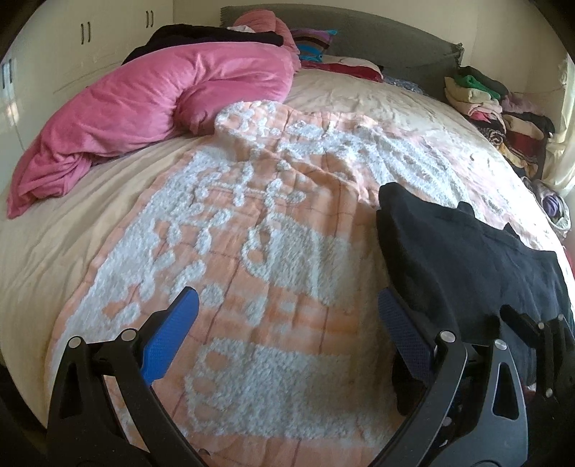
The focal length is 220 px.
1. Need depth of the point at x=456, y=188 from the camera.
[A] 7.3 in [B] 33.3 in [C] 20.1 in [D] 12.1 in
D
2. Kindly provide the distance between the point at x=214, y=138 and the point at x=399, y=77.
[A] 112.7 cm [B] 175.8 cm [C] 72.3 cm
B
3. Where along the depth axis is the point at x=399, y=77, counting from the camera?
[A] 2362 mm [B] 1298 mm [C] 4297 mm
B
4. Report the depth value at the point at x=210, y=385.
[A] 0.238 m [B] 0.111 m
B
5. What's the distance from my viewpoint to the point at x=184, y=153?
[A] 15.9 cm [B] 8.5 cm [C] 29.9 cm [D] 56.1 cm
C
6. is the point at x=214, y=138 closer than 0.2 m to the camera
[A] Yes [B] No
B
